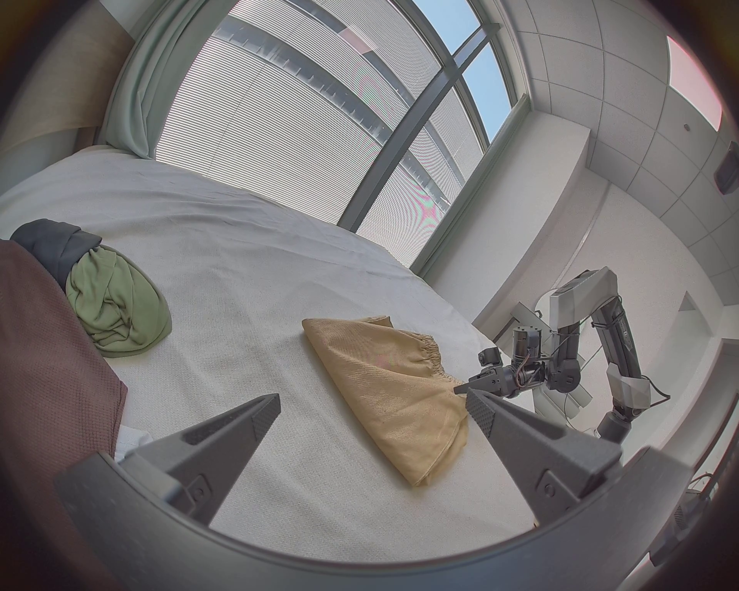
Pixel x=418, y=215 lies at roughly 1.77 metres from the camera.
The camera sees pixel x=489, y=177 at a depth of 1.75 metres.
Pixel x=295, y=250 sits 0.52 metres from the camera.
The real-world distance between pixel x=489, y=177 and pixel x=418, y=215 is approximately 0.97 metres.
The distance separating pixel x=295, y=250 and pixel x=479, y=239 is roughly 1.94 metres.
